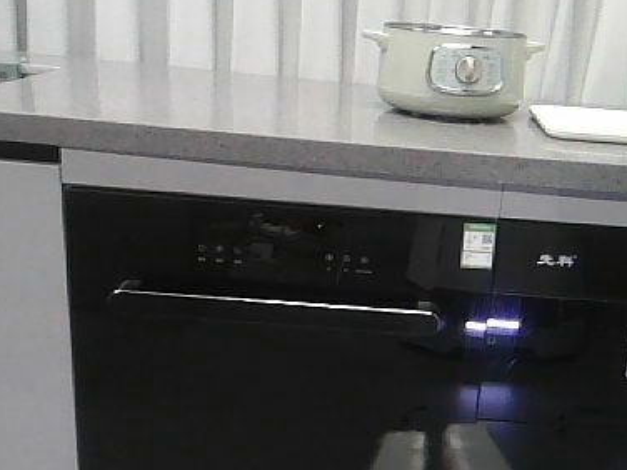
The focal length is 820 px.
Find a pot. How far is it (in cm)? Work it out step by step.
Location: (441, 70)
Edges: (378, 66), (522, 75)
Size in the image = √((522 - 378)² + (75 - 66)²) = 144 px
Physical size ≈ 23.2 cm
Distance from the camera = focal length · physical size / size in the image = 820 · 23.2 / 144 = 132.1 cm
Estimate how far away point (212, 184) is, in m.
1.12
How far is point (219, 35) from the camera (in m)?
1.70
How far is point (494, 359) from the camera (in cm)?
120.9
